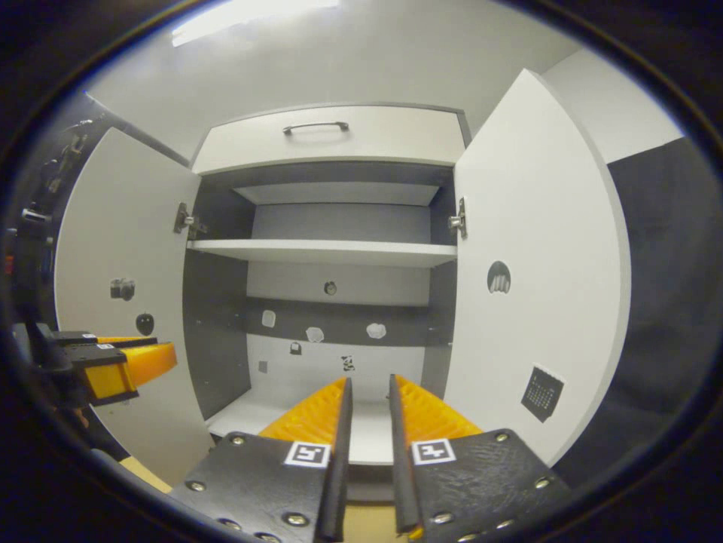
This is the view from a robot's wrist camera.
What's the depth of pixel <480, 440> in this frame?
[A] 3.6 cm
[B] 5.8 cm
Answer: B
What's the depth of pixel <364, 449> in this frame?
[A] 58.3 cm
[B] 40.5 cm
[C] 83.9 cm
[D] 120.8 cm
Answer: B
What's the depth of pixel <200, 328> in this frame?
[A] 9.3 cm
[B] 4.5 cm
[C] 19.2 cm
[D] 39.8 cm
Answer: D
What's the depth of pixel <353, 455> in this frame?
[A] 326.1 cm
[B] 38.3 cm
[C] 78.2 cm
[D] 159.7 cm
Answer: B
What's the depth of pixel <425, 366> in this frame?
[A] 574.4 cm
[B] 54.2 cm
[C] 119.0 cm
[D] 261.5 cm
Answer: B
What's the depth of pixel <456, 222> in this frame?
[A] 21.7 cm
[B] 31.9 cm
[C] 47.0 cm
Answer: B
